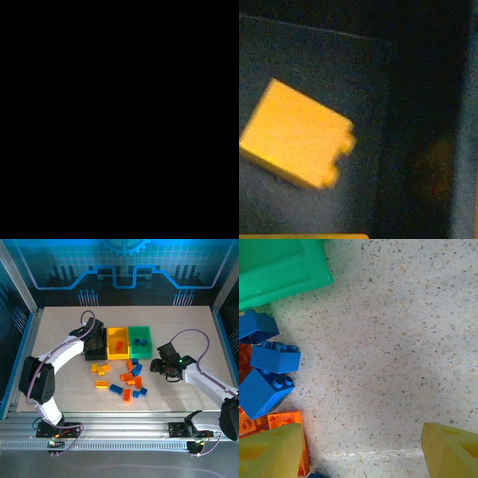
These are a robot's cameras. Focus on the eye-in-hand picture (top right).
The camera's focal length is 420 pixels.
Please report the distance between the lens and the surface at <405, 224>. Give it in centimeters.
17.0 centimeters.
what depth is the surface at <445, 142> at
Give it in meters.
0.152 meters.
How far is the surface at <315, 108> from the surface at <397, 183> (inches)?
1.9 inches.
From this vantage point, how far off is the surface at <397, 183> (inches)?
7.3 inches.
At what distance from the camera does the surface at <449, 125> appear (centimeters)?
15.2 centimeters.
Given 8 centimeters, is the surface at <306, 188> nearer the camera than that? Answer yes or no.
No.
